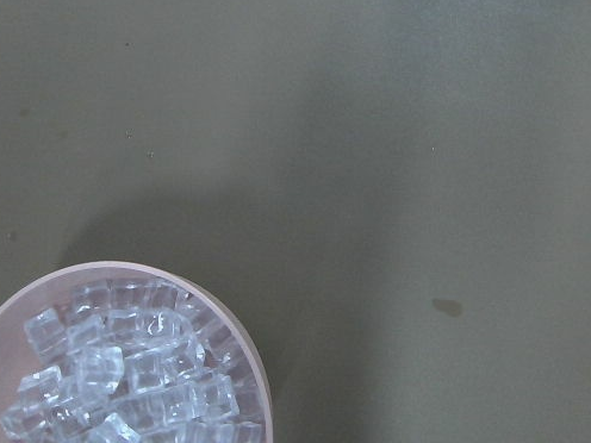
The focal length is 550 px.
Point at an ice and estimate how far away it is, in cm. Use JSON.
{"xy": [45, 332], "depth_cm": 36.2}
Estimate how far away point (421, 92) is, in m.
0.420
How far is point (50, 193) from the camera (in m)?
0.443
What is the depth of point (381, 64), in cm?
42.6
